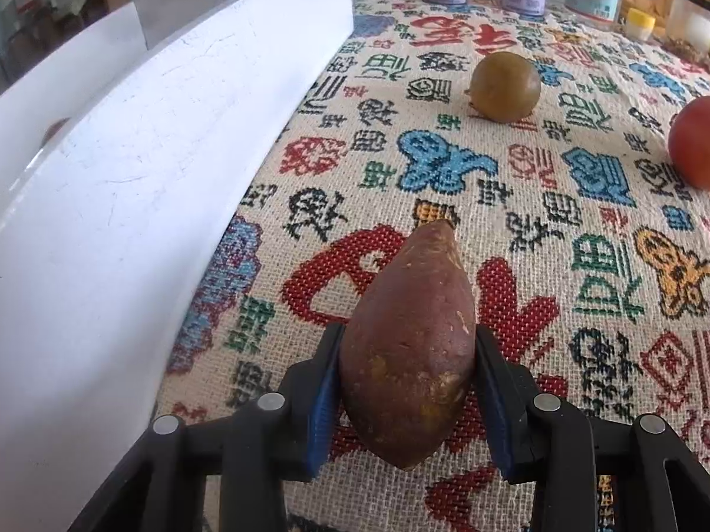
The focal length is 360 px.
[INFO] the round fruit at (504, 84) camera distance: 208 mm
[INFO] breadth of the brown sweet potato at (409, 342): 38 mm
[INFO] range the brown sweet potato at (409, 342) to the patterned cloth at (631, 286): 123 mm
